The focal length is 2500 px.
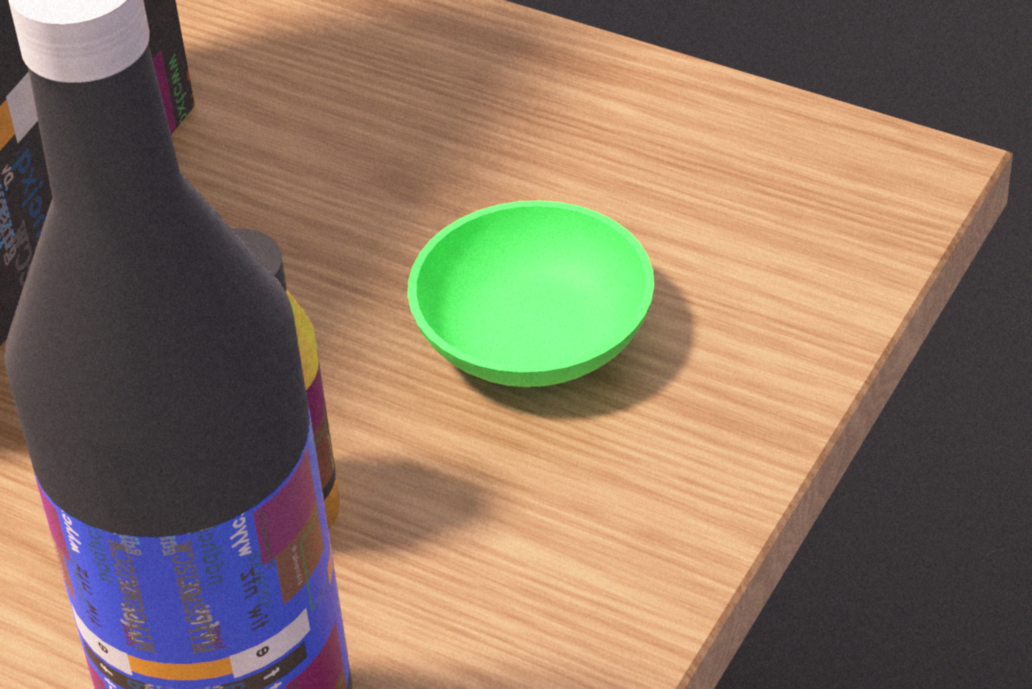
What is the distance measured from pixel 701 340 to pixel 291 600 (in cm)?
25.8

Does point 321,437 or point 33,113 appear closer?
point 321,437

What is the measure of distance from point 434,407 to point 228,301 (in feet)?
0.87

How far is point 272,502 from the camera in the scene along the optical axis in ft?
2.18

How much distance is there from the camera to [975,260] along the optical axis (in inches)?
57.41

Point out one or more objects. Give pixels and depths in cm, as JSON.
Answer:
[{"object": "bowl", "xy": [530, 292], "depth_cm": 92.1}]

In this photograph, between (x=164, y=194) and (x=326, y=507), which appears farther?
(x=326, y=507)

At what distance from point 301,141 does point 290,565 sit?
0.34m

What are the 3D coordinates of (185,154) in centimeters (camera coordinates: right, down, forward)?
(-13.1, -7.5, 99.2)

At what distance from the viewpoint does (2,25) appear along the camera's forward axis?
864mm

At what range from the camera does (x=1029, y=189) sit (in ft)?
4.60

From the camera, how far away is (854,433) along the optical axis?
0.89 m

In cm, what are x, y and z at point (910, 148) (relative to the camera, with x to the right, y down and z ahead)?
(15.3, -7.6, 97.3)

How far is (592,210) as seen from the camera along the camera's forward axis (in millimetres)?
918

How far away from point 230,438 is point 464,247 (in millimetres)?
294

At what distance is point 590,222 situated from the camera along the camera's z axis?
0.92 metres

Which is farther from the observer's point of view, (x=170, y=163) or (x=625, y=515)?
(x=625, y=515)

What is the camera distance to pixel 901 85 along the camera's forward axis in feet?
4.59
